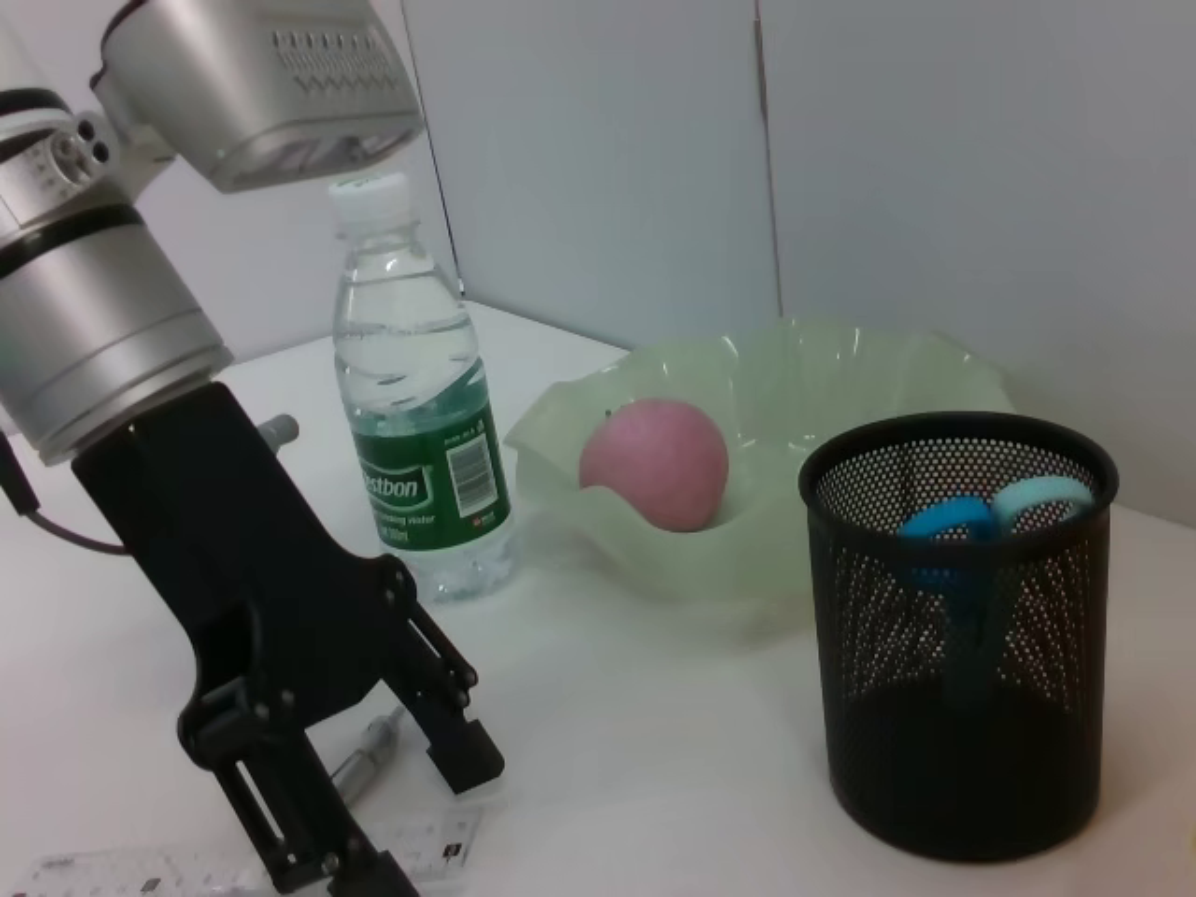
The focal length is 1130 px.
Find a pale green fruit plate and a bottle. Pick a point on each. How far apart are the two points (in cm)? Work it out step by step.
Pale green fruit plate: pixel (782, 387), depth ≈ 57.3 cm
Bottle: pixel (408, 365), depth ≈ 44.7 cm
Offset across the image ≈ 16.7 cm
Depth offset = 57.3 - 44.7 = 12.6 cm
Total distance = sqrt(offset across the image^2 + depth offset^2) = sqrt(16.7^2 + 12.6^2) = 20.9 cm
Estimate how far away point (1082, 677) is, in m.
0.307
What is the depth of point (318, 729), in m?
0.428
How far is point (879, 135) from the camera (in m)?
0.522
